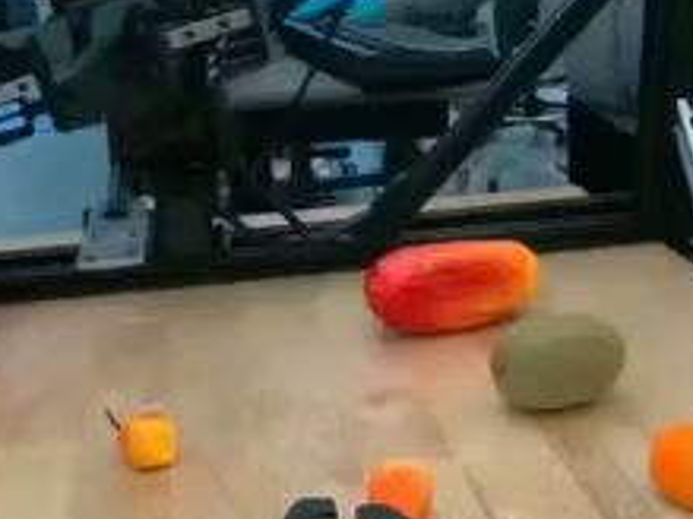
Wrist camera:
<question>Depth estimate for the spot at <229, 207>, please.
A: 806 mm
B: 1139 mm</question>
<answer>A: 806 mm</answer>
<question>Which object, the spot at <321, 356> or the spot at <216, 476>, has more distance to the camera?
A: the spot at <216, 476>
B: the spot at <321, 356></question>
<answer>B: the spot at <321, 356></answer>
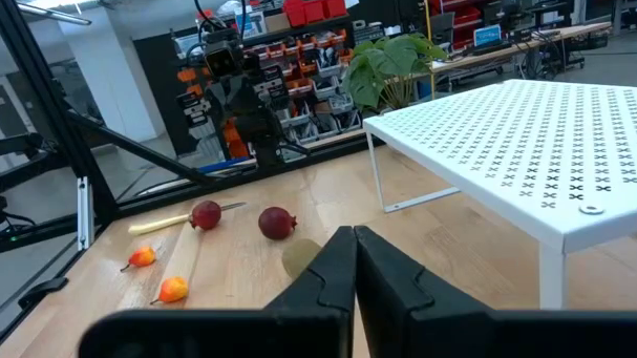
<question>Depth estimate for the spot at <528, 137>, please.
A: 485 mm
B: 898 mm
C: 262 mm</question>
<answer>C: 262 mm</answer>
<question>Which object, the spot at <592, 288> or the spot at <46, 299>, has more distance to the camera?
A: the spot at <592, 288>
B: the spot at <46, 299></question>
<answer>B: the spot at <46, 299></answer>
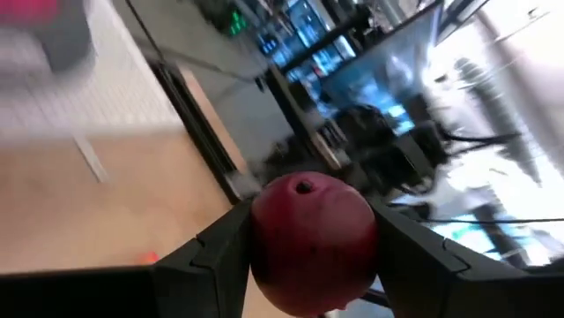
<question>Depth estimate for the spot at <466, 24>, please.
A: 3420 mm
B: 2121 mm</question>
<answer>A: 3420 mm</answer>
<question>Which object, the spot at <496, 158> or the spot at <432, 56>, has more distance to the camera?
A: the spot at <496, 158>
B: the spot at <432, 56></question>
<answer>A: the spot at <496, 158></answer>
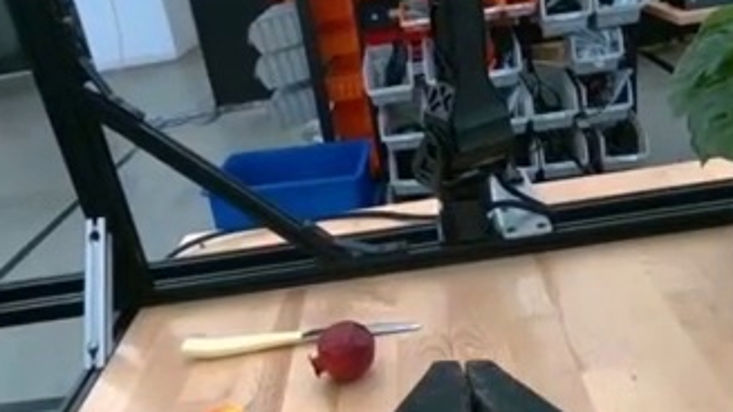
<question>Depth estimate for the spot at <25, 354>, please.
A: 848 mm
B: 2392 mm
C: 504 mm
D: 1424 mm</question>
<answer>B: 2392 mm</answer>
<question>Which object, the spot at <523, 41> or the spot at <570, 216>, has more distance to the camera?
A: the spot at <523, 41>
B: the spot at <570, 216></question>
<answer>A: the spot at <523, 41></answer>
